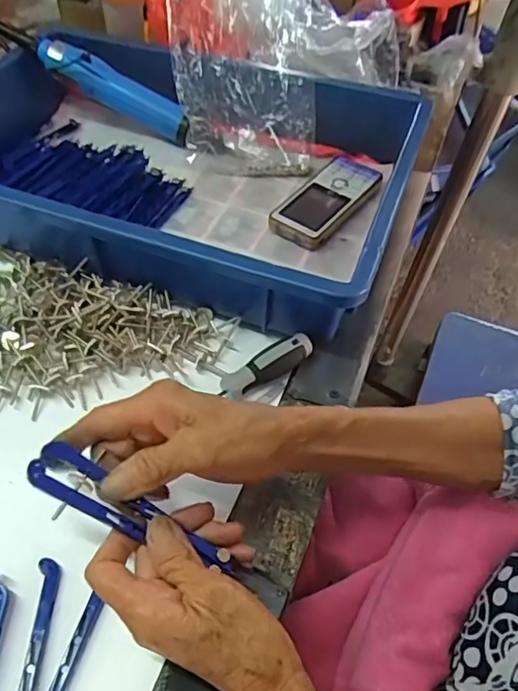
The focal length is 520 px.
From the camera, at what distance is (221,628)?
0.222 metres

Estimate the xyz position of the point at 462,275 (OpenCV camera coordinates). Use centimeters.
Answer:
(59.0, -19.4, 158.6)

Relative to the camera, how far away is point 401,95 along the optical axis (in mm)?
545

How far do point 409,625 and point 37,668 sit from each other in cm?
22.9

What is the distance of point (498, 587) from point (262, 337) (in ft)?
0.812

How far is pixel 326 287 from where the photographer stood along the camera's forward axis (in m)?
0.367

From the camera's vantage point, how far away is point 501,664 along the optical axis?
0.893ft

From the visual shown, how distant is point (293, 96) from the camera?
57.0 centimetres

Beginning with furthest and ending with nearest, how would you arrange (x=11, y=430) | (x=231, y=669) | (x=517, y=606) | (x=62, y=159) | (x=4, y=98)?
(x=4, y=98) > (x=62, y=159) > (x=11, y=430) > (x=517, y=606) > (x=231, y=669)

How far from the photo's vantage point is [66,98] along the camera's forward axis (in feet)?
2.187

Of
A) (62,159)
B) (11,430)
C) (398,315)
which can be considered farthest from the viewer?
(398,315)

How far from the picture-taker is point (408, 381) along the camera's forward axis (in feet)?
3.961

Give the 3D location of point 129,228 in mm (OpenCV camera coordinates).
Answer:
(-98, -86, 401)

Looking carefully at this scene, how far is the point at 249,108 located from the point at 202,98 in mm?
50

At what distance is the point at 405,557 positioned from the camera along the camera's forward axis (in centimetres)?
35.2

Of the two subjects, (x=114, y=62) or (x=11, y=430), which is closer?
(x=11, y=430)

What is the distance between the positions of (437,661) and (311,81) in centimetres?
52.7

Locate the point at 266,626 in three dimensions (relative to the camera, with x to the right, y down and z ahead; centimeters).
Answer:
(0.4, 13.1, 22.7)

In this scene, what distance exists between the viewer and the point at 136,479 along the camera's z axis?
266mm

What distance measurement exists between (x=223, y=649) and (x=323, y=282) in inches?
9.56

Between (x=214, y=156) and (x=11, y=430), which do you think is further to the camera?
(x=214, y=156)

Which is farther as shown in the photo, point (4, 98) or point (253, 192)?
point (4, 98)

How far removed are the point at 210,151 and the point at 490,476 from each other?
0.428 metres
